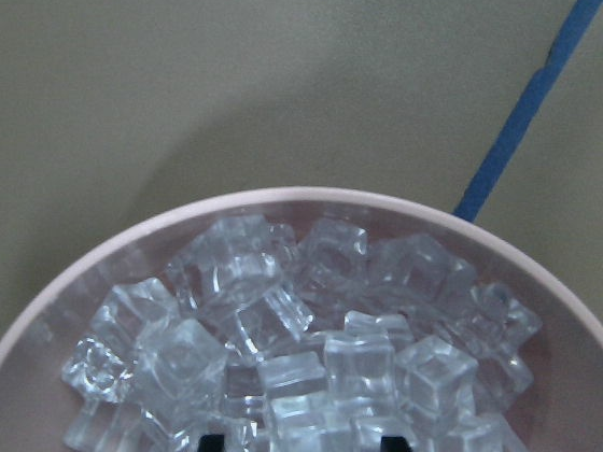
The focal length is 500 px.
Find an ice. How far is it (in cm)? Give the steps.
Pixel: (291, 376)
Edge pixels: (260, 381), (324, 369)
Size in the image = sqrt((324 - 260)**2 + (381 - 369)**2) = 65 px
True size ~ 2.2 cm
Depth = focal length * true size / size in the image = 500 * 2.2 / 65 = 16.9 cm
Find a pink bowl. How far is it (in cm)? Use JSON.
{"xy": [19, 408], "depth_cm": 16.0}
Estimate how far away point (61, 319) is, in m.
0.157
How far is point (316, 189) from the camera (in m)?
0.129
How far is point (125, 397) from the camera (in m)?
0.182
